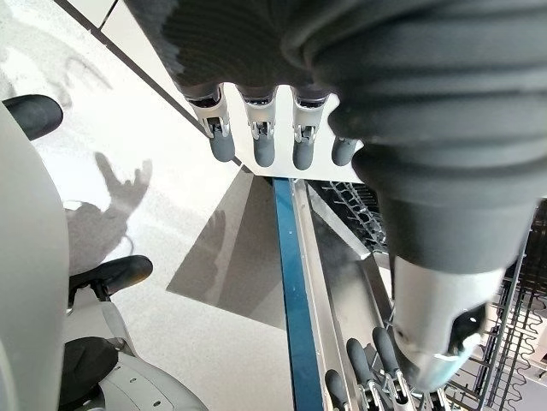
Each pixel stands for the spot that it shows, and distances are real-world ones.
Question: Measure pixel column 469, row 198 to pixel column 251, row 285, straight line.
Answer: approx. 0.870 metres

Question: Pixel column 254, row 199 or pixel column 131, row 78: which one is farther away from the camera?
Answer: pixel column 254, row 199

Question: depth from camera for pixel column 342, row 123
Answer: approx. 0.064 metres

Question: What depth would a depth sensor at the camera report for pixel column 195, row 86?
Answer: approx. 0.099 metres

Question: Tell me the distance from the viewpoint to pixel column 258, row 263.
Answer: approx. 0.898 metres

